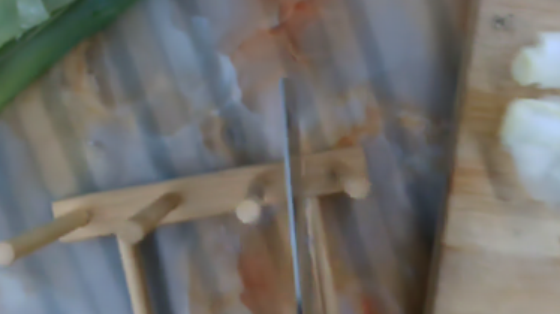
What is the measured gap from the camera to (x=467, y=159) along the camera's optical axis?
13.23 inches

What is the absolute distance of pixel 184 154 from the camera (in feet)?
1.17

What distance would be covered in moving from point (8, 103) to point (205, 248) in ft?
0.40

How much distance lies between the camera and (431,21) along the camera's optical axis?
13.64 inches

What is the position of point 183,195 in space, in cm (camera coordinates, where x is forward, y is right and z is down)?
(34.7, -4.9, 1.9)

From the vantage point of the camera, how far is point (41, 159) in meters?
0.36

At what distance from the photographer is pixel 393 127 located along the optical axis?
0.35 meters

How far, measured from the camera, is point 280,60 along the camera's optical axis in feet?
1.15

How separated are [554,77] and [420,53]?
0.07 metres

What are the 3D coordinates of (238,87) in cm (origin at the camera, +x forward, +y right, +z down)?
(35.2, -2.1, -3.6)

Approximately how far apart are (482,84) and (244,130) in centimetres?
12.3

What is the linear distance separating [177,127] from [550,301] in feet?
0.70

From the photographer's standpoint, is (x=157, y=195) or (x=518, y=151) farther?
(x=157, y=195)

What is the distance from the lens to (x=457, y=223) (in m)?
0.34

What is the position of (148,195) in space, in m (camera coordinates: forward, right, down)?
(0.350, -0.066, 0.020)

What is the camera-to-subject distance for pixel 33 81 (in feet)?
1.16

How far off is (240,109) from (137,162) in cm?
6.0

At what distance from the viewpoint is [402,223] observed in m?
0.36

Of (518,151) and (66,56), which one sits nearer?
(518,151)

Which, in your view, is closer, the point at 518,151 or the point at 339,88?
the point at 518,151

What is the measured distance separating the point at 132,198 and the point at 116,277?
0.153 feet
